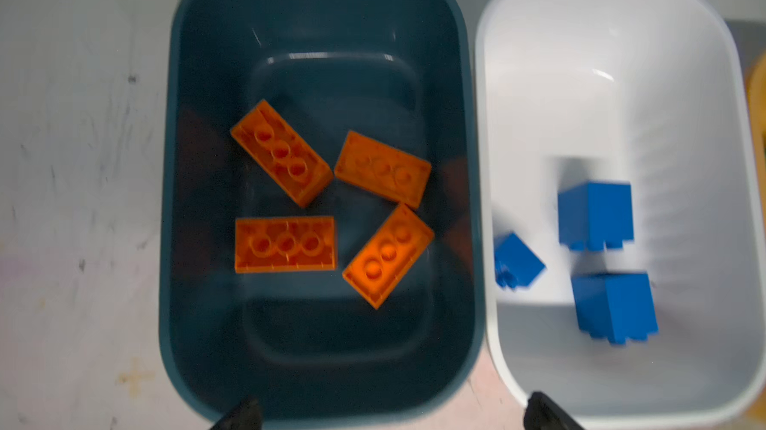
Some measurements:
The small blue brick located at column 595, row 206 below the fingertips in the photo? No.
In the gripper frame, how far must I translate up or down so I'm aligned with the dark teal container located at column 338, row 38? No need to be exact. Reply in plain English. 114 mm up relative to the gripper axis.
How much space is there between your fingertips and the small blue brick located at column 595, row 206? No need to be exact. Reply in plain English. Around 184 mm to the small blue brick located at column 595, row 206.
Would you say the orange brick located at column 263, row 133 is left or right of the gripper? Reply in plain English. I'd say left.
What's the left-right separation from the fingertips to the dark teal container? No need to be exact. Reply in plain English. Maybe 37 mm left.
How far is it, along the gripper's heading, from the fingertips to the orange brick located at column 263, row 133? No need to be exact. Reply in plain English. The orange brick located at column 263, row 133: 145 mm.
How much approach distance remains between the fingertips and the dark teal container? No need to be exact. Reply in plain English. Roughly 189 mm.
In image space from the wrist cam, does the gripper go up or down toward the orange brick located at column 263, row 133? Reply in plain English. Move the hand up.
